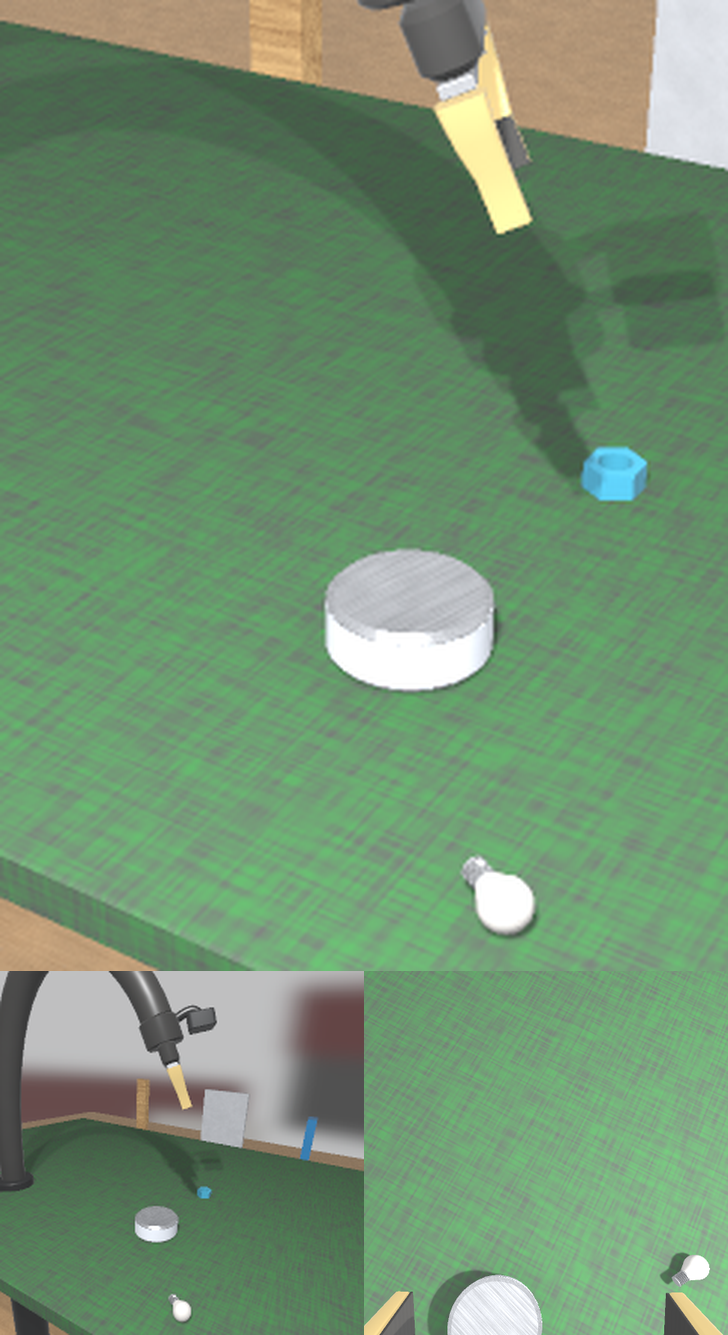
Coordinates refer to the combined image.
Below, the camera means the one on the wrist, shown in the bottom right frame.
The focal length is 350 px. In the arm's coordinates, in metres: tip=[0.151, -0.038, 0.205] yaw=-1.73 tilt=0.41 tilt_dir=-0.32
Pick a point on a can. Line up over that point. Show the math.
Can: at (495, 1319)
Going straight down, the gripper lands at: (520, 1274)
Gap right in the image ≈ -0.022 m
Gap up in the image ≈ -0.037 m
Image right, in the arm's axes = (cos(yaw), sin(yaw)) = (cos(-1.73), sin(-1.73)) = (-0.159, -0.987)
Image up, in the arm's axes = (-sin(yaw), cos(yaw)) = (0.987, -0.159)
Move = gap right * image right + gap up * image up = -0.022 * (-0.159, -0.987) + (-0.037) * (0.987, -0.159) = (-0.033, 0.028) m
Goal = tip + move = (0.151, -0.038) + (-0.033, 0.028) = (0.118, -0.010) m
Length of the move = sqrt((-0.033)^2 + 0.028^2) = 0.043 m
Already lined up (within 0.02 m)? 0.043 >= 0.02, so no
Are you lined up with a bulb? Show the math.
Bulb: at (692, 1269)
Going straight down, the gripper lands at: (520, 1274)
Gap right in the image ≈ 0.170 m
Gap up in the image ≈ 0.005 m
Image right, in the arm's axes = (cos(yaw), sin(yaw)) = (cos(-1.73), sin(-1.73)) = (-0.159, -0.987)
Image up, in the arm's axes = (-sin(yaw), cos(yaw)) = (0.987, -0.159)
Move = gap right * image right + gap up * image up = 0.170 * (-0.159, -0.987) + 0.005 * (0.987, -0.159) = (-0.022, -0.169) m
Goal = tip + move = (0.151, -0.038) + (-0.022, -0.169) = (0.129, -0.207) m
Length of the move = sqrt((-0.022)^2 + (-0.169)^2) = 0.170 m
Lined up (within 0.02 m)? 0.170 >= 0.02, so no
